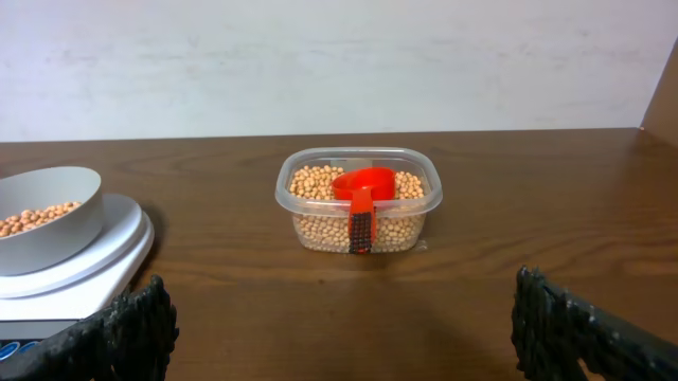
Find the depth of the spot at column 178, row 103. Report lengths in centimetres. 58.2 centimetres
How far do you reckon the spot at column 147, row 155 is from the spot at column 336, row 318 in centimetres? 45.0 centimetres
At what distance from the camera does the spot at column 336, row 318 appear in centimetres? 28.5 centimetres
Quick sanity check: the spot at column 147, row 155 more than 40 centimetres out from the camera? yes
Estimate how far from the lens the spot at column 521, row 232 is. Report lengths in centimetres. 37.1 centimetres
